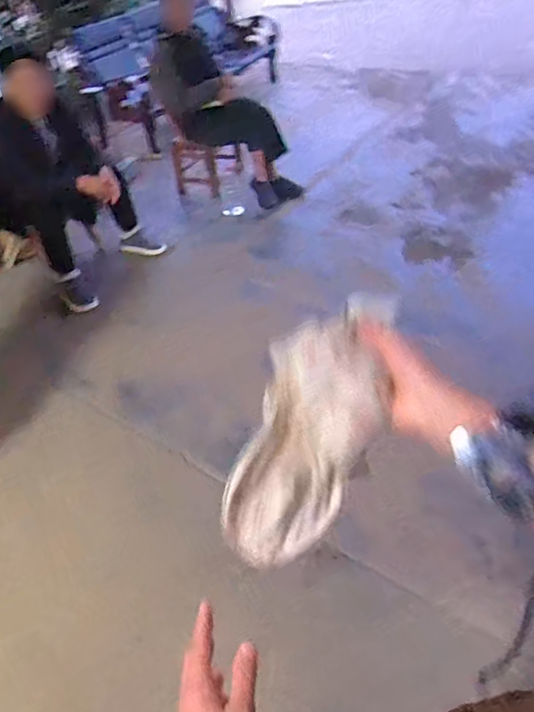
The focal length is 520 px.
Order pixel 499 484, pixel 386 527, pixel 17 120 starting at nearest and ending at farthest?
pixel 499 484
pixel 386 527
pixel 17 120

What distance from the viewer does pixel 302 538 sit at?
1.804ft

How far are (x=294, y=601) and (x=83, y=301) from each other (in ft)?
5.438

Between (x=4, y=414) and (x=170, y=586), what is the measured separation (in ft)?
4.141

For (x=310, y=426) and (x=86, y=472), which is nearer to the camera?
(x=310, y=426)

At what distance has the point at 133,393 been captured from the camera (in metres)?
1.953

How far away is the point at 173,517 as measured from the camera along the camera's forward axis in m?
1.682

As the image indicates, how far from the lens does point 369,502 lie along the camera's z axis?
4.876ft

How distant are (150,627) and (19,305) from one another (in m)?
1.516

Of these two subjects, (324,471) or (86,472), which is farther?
(86,472)

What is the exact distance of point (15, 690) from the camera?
1.414 meters

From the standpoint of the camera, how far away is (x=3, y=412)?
2.364 metres

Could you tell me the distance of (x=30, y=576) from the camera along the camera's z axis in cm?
157.2

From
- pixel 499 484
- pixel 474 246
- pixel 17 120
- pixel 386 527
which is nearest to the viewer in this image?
pixel 499 484

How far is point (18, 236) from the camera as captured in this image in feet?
8.076

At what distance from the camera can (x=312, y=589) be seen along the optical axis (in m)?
1.447

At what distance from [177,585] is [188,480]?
31.8 cm

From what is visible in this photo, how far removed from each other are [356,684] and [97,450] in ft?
3.559

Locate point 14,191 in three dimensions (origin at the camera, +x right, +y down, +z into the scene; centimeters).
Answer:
(-113.0, -73.7, 232.8)

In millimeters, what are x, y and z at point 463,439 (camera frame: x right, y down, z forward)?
(151, 64, 400)

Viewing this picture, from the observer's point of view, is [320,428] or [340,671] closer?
[320,428]

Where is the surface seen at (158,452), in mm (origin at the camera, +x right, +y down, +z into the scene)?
(-367, 325, 1765)

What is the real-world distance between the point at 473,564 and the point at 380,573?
0.824ft
